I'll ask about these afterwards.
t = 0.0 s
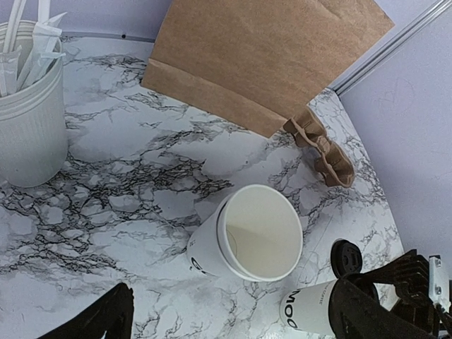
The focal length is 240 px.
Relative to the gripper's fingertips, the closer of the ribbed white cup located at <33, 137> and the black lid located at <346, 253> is the ribbed white cup.
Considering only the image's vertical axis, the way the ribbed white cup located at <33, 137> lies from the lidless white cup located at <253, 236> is up.
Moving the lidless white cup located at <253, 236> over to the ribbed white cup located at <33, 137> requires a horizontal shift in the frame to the left.
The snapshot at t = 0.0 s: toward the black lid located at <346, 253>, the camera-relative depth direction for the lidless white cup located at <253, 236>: farther
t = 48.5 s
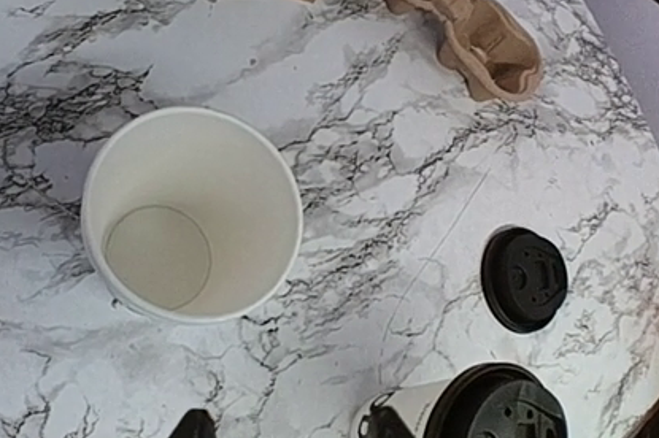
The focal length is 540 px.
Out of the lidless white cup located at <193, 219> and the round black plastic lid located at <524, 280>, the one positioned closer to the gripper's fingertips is the lidless white cup.
